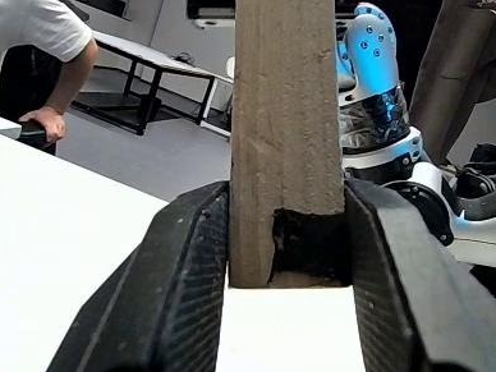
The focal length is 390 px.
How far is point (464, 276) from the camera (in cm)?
6.1
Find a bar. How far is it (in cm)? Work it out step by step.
Pixel: (288, 78)
Opposite edges: (237, 61), (334, 61)
Span in pixels = 334 − 237 = 97 px
Physical span ≈ 2.5 cm
Depth = focal length × physical span / span in pixels = 390 × 2.5 / 97 = 10.1 cm
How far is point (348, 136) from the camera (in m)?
0.31
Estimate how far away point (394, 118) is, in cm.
30.7
